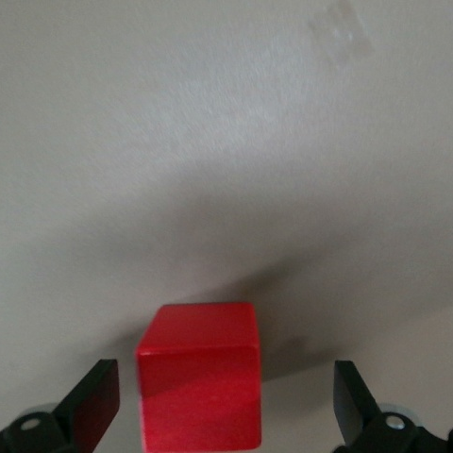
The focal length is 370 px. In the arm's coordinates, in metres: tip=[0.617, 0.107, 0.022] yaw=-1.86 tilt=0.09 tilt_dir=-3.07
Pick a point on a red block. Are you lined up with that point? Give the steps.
Red block: at (198, 376)
Where the gripper would land: (227, 368)
Gap right in the image ≈ -0.010 m
Gap up in the image ≈ 0.010 m (as if seen from straight overhead; perspective puts the point's pixel below the landing spot)
Image right, in the arm's axes = (cos(yaw), sin(yaw)) = (cos(-1.86), sin(-1.86)) = (-0.285, -0.958)
Image up, in the arm's axes = (-sin(yaw), cos(yaw)) = (0.958, -0.285)
Move = gap right * image right + gap up * image up = -0.010 * (-0.285, -0.958) + 0.010 * (0.958, -0.285) = (0.012, 0.007) m
Target = tip + move = (0.617, 0.107) + (0.012, 0.007) = (0.629, 0.114) m
Length of the move = sqrt(0.012^2 + 0.007^2) = 0.014 m
Lined up (within 0.02 m)? 0.014 < 0.02, so yes
